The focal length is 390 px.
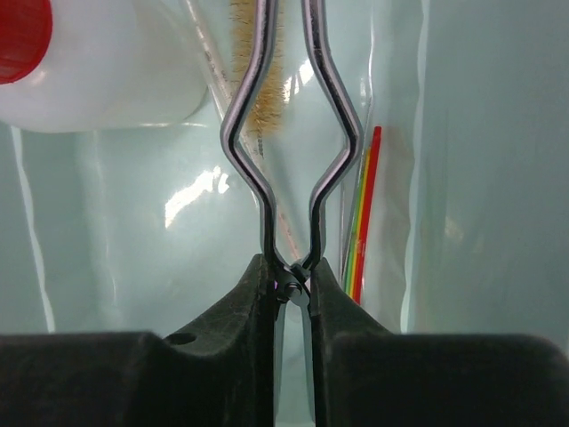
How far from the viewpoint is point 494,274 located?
4.41 inches

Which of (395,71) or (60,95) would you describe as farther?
(395,71)

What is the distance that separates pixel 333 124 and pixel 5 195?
15.8cm

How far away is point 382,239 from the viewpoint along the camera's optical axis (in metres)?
0.225

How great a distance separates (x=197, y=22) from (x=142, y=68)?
0.290 ft

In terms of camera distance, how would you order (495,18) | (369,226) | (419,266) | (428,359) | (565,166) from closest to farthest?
(428,359) < (565,166) < (495,18) < (419,266) < (369,226)

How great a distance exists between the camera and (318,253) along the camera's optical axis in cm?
13.2

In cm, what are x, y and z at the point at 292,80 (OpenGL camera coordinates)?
(0.5, 7.1, -20.8)

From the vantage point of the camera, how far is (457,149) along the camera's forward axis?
0.454ft

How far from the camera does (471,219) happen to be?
0.127 meters

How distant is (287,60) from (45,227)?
0.148 meters

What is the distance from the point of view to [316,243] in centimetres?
13.1

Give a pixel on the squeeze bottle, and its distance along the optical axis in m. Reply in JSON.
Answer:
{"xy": [64, 80], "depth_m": 0.108}

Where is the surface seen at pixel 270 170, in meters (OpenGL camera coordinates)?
(-0.007, 0.024, -0.219)

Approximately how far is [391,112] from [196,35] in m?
0.111

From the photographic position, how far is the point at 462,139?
134 millimetres

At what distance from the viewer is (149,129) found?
0.715 ft

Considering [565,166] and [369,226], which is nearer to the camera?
[565,166]
